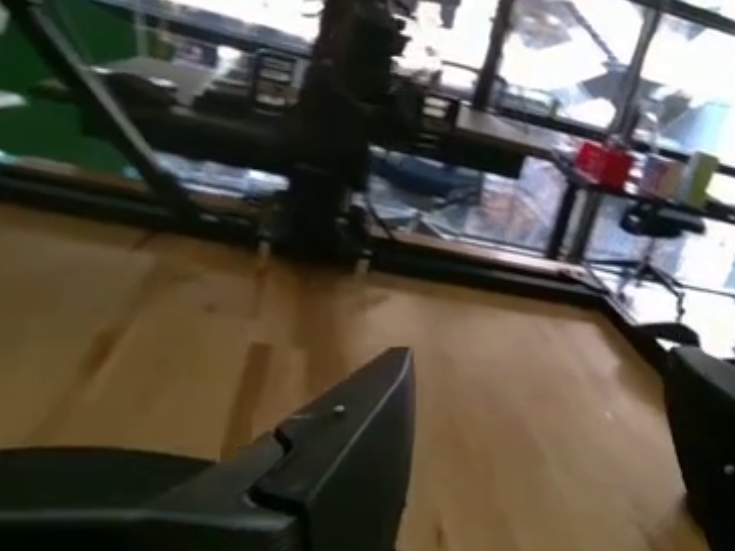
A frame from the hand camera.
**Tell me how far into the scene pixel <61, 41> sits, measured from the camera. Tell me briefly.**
Close to 69.5 centimetres.

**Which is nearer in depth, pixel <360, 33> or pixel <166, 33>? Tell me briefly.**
Going with pixel <360, 33>.

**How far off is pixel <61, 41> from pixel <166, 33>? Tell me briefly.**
About 292.1 centimetres apart.

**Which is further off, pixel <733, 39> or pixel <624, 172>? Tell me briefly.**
pixel <733, 39>

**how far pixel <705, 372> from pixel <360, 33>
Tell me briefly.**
Roughly 52.6 centimetres.

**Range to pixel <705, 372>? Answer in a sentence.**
That's 8.6 centimetres.

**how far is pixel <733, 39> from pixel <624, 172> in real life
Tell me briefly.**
About 157.0 centimetres, straight-line.

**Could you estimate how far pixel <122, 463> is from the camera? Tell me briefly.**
Approximately 38.8 centimetres.

